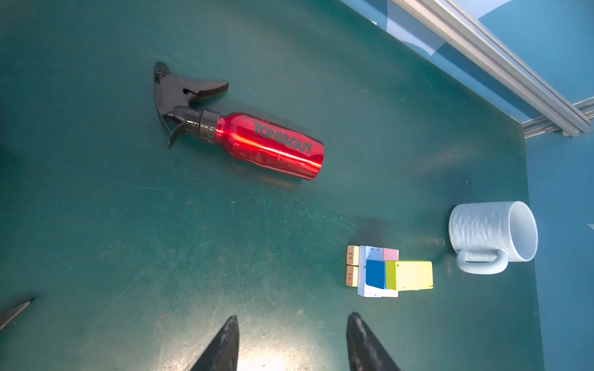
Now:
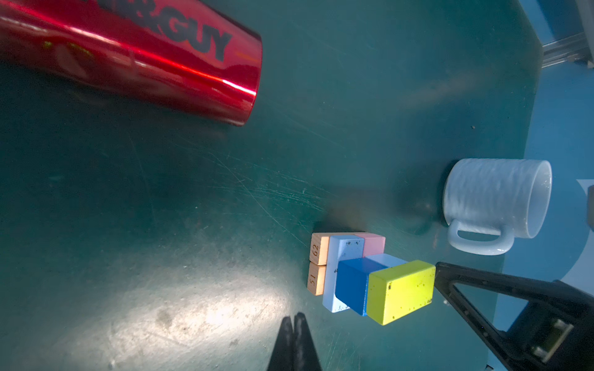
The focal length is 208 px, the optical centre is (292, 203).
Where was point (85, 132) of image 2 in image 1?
[246, 183]
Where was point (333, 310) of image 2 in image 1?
[365, 295]
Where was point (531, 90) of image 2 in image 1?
[519, 153]
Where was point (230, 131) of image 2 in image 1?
[302, 183]
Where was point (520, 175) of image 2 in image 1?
[499, 211]
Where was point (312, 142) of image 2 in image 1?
[345, 190]
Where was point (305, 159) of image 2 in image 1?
[341, 199]
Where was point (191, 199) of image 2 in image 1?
[283, 217]
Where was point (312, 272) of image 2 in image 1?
[348, 271]
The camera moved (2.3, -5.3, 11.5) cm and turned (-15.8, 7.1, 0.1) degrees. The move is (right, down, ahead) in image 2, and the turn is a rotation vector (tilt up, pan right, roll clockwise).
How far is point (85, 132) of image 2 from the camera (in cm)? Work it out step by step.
Match in image 1: (246, 183)
Lens distortion: small
With the camera's turn undone = (246, 183) rotated by (15.8, -7.1, -0.1) degrees = (213, 120)
Shift in x = 213 - 85 = 128 px
Pixels from centre = 213 - 292 = -79 px
Depth = (focal length · move right - pixels from centre · move ahead) / shift = (208 · 2.3 - (-79) · 11.5) / 128 = (478.4 - (-908.5)) / 128 = 1386.9 / 128 = 10.8 cm
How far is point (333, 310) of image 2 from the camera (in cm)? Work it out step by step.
Match in image 1: (365, 295)
Lens distortion: small, but non-square pixels can throw off triangulation
Estimated depth ≈ 17.8 cm
